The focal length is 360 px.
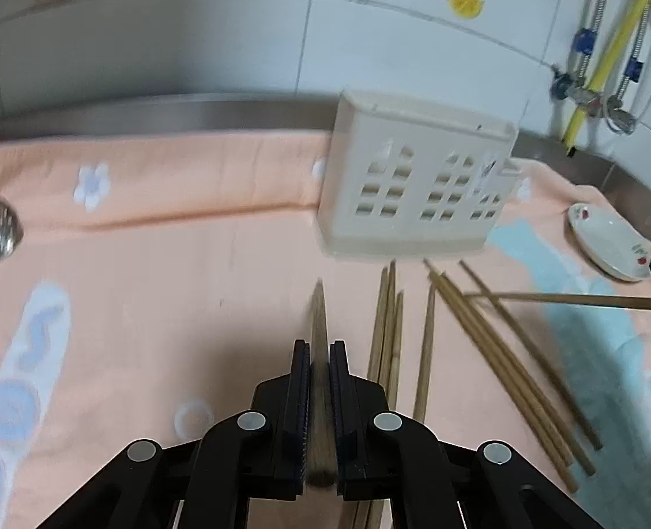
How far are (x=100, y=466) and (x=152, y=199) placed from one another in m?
0.240

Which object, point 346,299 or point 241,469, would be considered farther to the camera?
point 346,299

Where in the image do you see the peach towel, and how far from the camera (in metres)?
[179,287], 0.265 metres

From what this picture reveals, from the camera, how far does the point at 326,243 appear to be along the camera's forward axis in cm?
32.9

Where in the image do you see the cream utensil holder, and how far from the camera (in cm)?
[418,184], 28.5 cm

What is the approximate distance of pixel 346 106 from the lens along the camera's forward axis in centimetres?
25.3

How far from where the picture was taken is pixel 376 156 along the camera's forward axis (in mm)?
262

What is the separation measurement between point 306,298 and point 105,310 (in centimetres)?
16.1

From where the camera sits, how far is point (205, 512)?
0.046 m

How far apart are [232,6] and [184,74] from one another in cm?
8.0

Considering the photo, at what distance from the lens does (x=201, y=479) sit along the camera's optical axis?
54mm

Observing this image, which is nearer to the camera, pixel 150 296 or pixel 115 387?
pixel 115 387

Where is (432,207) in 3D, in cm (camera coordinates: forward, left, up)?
(30.7, -9.6, 5.1)

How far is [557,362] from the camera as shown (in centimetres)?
27.1

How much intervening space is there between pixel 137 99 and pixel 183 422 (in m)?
0.276

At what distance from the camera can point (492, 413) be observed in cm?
22.5

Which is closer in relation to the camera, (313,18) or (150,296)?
(150,296)

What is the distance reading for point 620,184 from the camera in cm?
51.3

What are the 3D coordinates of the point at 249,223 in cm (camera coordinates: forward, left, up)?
(33.9, 7.3, 4.0)
